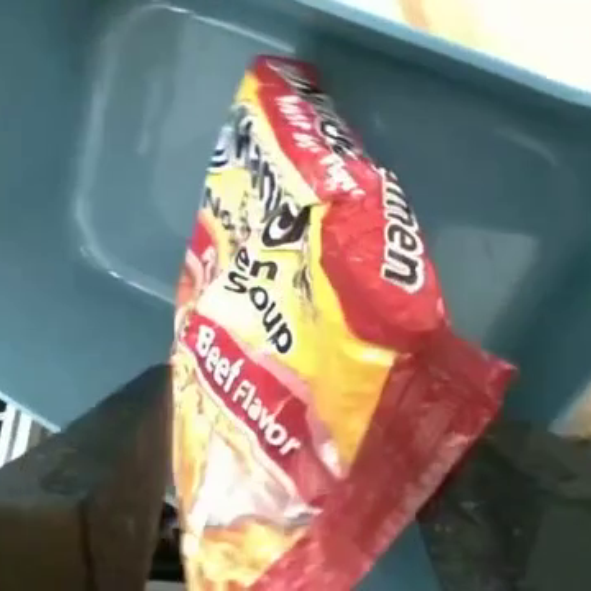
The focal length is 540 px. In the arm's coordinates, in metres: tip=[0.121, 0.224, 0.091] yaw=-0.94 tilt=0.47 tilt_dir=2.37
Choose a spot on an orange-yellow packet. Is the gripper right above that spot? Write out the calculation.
Orange-yellow packet: at (339, 399)
Going straight down, the gripper lands at: (285, 387)
Error right in the picture ≈ 0.017 m
Error up in the picture ≈ 0.016 m (measured in the arm's xy plane; from this camera angle, the point appears below the landing spot)
Picture right, in the arm's axes = (cos(yaw), sin(yaw)) = (cos(-0.94), sin(-0.94)) = (0.590, -0.808)
Picture up, in the arm's axes = (-sin(yaw), cos(yaw)) = (0.808, 0.590)
Move = error right · picture right + error up · picture up = 0.017 · (0.590, -0.808) + 0.016 · (0.808, 0.590) = (0.023, -0.004) m
Goal = tip + move = (0.121, 0.224) + (0.023, -0.004) = (0.144, 0.220) m
Distance to move = √(0.023² + (-0.004)²) = 0.023 m
Lined up (within 0.02 m)? 0.023 ≥ 0.02, so no
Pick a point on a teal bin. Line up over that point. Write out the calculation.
Teal bin: at (583, 191)
Going straight down, the gripper lands at: (285, 387)
Error right in the picture ≈ 0.055 m
Error up in the picture ≈ 0.026 m
Picture right, in the arm's axes = (cos(yaw), sin(yaw)) = (cos(-0.94), sin(-0.94)) = (0.590, -0.808)
Picture up, in the arm's axes = (-sin(yaw), cos(yaw)) = (0.808, 0.590)
Move = error right · picture right + error up · picture up = 0.055 · (0.590, -0.808) + 0.026 · (0.808, 0.590) = (0.053, -0.029) m
Goal = tip + move = (0.121, 0.224) + (0.053, -0.029) = (0.174, 0.195) m
Distance to move = √(0.053² + (-0.029)²) = 0.060 m
Already lined up (within 0.02 m)? 0.060 ≥ 0.02, so no
